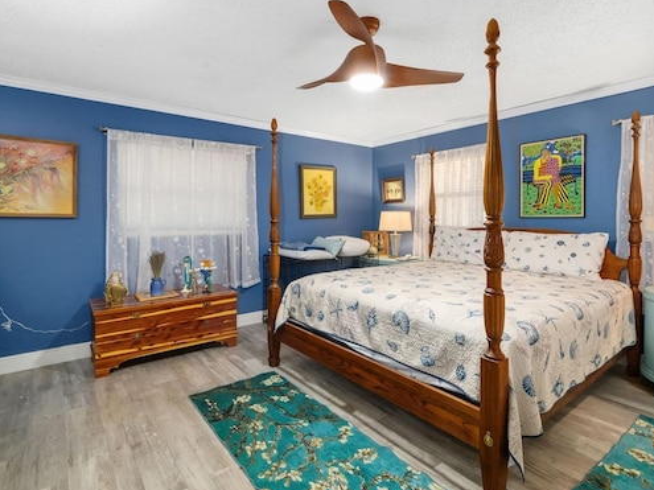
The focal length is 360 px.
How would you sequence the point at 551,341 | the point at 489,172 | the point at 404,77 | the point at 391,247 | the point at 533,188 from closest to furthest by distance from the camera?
the point at 489,172 → the point at 551,341 → the point at 404,77 → the point at 533,188 → the point at 391,247

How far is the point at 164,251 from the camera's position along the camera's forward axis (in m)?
3.70

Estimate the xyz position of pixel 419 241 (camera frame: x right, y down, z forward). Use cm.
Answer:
(124, -6, 485)

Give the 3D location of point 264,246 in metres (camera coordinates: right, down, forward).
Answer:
(-0.76, 0.01, 4.50)

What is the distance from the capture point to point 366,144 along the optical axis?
546 centimetres

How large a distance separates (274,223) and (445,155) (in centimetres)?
252

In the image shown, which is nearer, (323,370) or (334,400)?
(334,400)

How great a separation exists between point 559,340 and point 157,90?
3599 mm

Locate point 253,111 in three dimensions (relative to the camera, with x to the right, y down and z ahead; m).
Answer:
(-0.79, -1.45, 3.88)

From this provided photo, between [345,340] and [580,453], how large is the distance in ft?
4.69

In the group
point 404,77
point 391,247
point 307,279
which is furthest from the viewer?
point 391,247

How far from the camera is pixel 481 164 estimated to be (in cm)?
413

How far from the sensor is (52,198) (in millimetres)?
3184

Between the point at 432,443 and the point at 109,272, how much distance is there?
3086 mm

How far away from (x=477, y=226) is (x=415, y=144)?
4.82ft

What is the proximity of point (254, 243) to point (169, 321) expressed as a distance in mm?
1342

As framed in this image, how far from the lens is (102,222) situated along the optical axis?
3461 millimetres

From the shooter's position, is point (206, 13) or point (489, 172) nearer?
point (489, 172)

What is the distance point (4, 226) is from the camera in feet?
9.92

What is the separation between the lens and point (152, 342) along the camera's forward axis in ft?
10.6

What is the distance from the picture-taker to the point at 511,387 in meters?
1.59

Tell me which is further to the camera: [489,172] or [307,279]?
[307,279]

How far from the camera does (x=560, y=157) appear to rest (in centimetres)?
348
